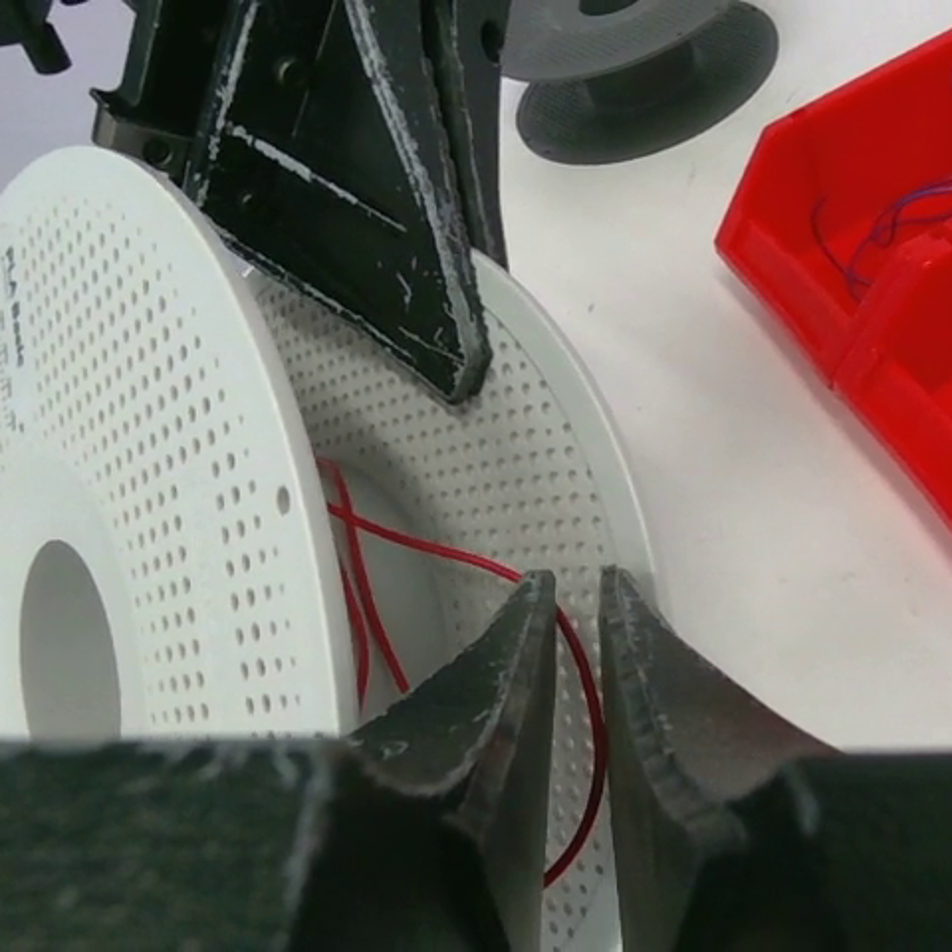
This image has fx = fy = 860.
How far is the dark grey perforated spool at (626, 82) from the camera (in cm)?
58.6
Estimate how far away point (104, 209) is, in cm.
13.8
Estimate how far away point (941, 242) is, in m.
0.328
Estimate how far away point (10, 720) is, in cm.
18.5
